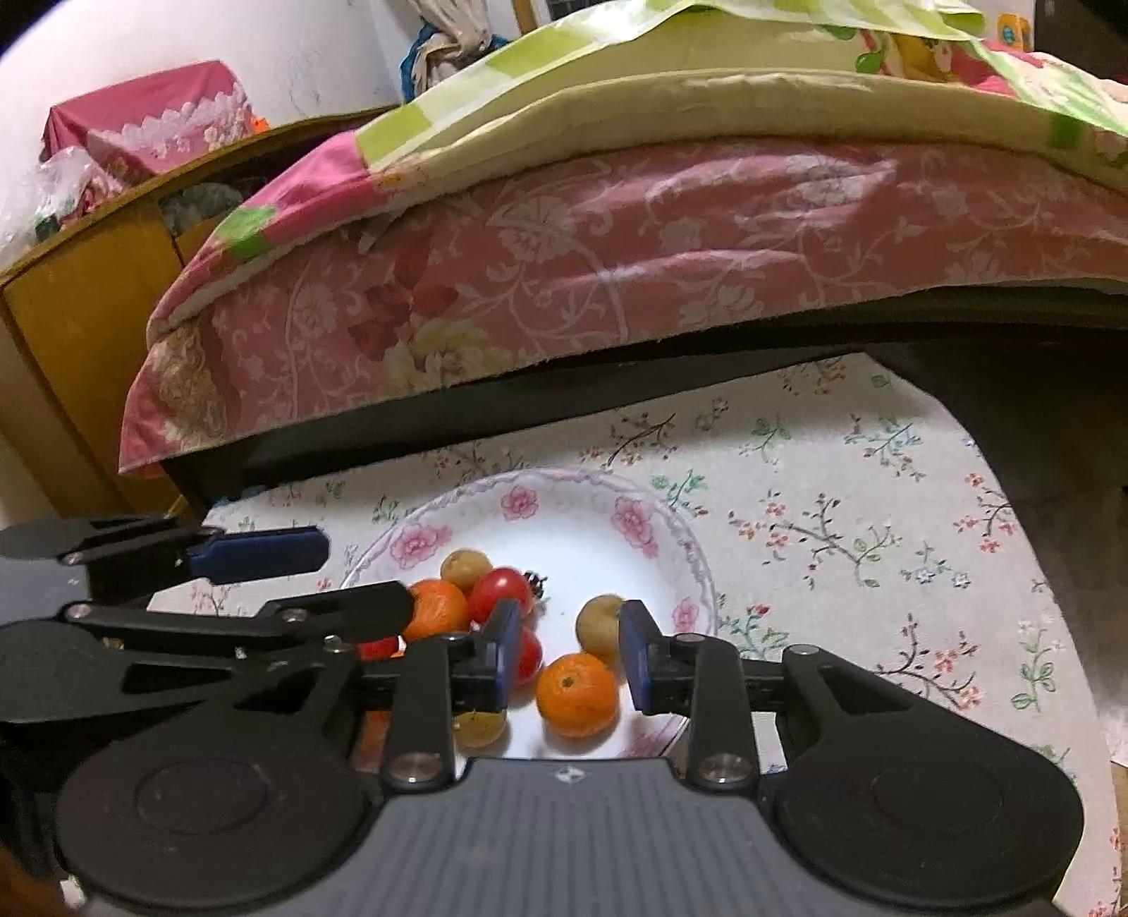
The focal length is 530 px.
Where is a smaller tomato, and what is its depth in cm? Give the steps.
Location: (499, 584)
Opposite edges: (469, 598), (532, 589)
Apparent size = sqrt((532 - 469)^2 + (598 - 589)^2) = 64 px
Real size: about 2.9 cm
Depth = focal length * real size / apparent size = 530 * 2.9 / 64 = 24.0 cm
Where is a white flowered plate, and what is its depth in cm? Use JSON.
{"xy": [593, 533], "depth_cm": 25.8}
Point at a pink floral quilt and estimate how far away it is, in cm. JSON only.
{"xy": [608, 250], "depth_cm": 26.6}
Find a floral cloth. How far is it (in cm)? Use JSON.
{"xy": [851, 523], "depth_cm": 23.3}
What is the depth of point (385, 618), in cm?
15.7
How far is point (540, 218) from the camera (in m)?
0.265
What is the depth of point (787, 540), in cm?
24.0
